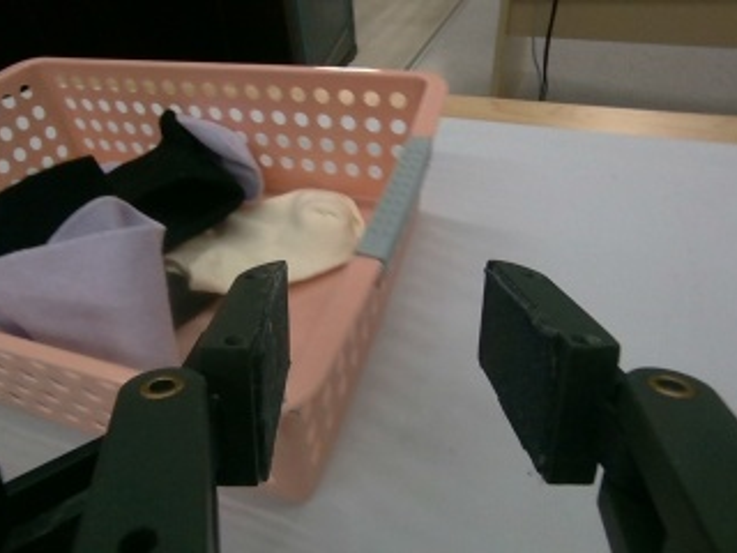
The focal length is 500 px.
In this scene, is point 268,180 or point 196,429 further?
point 268,180

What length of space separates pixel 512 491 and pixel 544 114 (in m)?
0.332

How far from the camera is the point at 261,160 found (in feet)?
1.060

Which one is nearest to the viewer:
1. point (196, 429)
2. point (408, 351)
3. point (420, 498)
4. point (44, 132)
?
point (196, 429)

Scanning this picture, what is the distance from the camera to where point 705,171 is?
12.57 inches

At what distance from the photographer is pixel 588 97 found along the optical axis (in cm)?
180.6

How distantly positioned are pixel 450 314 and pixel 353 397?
0.217 ft

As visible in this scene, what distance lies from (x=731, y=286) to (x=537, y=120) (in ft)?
0.706

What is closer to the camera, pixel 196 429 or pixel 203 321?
pixel 196 429

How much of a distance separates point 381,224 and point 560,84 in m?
1.994

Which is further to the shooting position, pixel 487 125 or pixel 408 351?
pixel 487 125

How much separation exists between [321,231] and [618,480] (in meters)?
0.224

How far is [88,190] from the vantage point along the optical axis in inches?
8.45

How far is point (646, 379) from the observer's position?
0.069 metres

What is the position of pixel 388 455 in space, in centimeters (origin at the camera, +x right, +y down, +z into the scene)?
(0.8, 7.2, 20.3)

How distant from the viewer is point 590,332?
0.075 meters

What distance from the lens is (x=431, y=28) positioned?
7.612 ft

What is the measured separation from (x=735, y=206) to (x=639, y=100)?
5.669 ft

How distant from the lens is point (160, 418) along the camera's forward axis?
6.1 cm

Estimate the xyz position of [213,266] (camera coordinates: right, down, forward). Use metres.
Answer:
(-0.083, -0.006, 0.263)

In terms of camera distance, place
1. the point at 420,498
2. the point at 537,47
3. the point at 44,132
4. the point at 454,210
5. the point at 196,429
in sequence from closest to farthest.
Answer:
the point at 196,429 < the point at 420,498 < the point at 454,210 < the point at 44,132 < the point at 537,47

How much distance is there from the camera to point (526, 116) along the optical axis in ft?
1.393

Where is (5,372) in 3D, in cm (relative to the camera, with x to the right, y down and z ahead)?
(-14.1, 3.7, 18.7)
